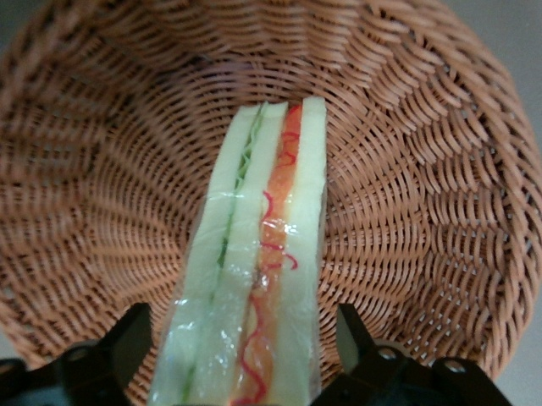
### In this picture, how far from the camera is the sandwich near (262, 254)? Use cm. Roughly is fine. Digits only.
13

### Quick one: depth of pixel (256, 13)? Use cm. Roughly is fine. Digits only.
15

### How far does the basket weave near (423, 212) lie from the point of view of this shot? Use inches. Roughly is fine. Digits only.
8

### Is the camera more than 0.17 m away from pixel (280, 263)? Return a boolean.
false

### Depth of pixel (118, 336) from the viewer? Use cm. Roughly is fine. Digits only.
12

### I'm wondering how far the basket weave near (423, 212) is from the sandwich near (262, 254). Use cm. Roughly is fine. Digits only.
12

